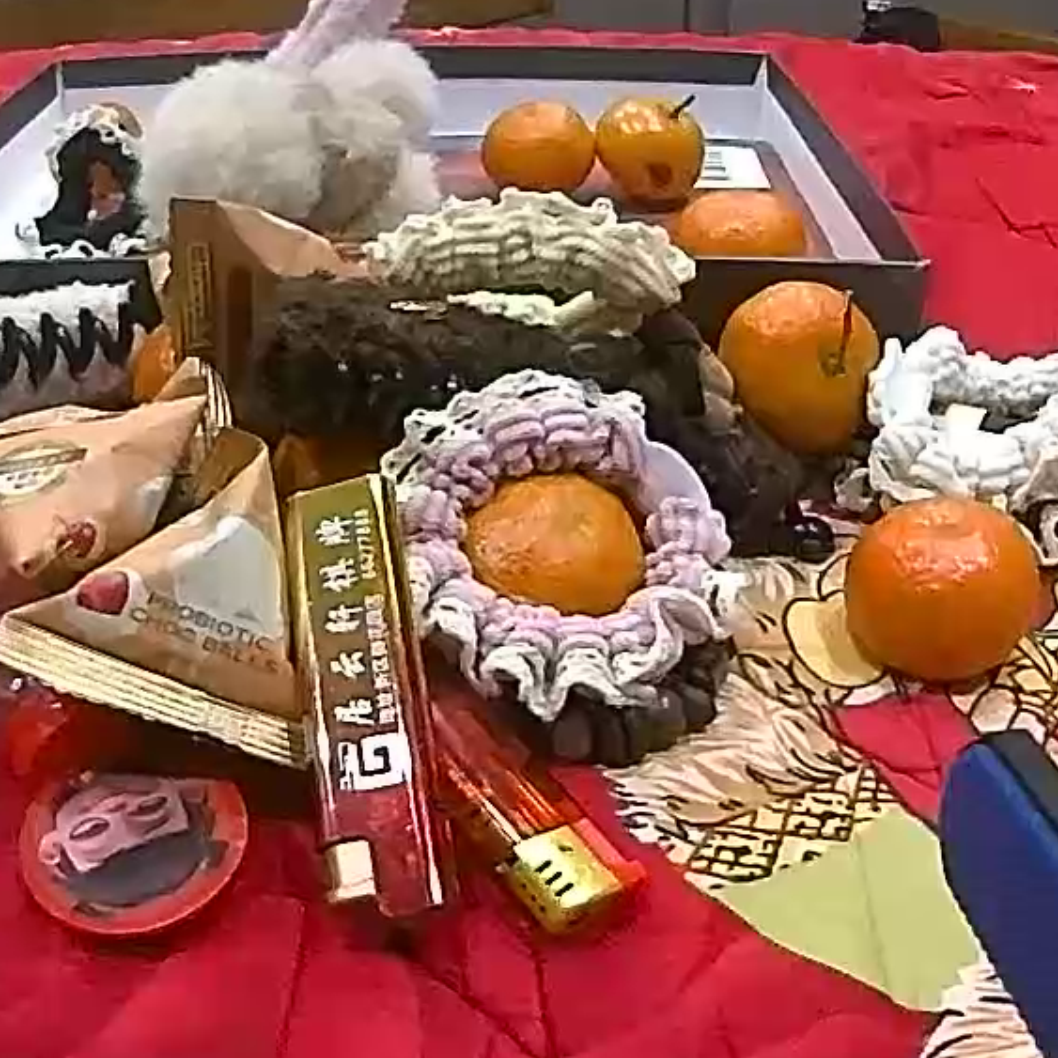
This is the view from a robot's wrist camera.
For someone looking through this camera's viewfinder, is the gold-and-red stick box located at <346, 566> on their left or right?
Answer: left
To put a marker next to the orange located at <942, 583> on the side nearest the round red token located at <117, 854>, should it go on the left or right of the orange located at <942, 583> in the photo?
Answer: left
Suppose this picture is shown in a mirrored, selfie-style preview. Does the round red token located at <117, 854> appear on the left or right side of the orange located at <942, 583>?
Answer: right
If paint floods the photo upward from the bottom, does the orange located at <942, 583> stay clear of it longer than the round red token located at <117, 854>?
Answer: yes
